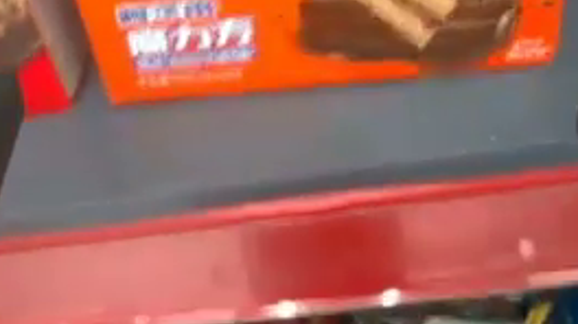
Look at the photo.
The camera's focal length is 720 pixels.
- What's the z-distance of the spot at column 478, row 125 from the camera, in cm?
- 24.0 centimeters
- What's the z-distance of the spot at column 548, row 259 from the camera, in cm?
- 22.9 centimeters
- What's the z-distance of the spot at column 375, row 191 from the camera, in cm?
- 22.4 centimeters
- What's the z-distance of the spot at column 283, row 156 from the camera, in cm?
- 23.7 centimeters
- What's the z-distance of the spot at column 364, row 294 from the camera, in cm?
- 23.3 centimeters
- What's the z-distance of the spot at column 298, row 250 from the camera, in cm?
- 22.7 centimeters
